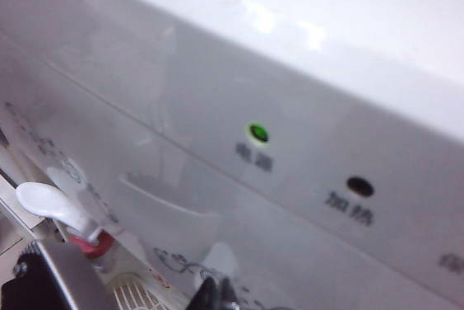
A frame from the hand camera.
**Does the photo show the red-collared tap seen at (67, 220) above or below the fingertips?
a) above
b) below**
a

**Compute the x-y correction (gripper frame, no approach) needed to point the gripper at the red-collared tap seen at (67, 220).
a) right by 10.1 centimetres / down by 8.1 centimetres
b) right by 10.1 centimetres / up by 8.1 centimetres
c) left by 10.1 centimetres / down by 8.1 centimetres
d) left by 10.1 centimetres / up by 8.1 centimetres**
c

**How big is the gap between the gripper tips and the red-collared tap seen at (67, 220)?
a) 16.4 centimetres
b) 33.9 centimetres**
a

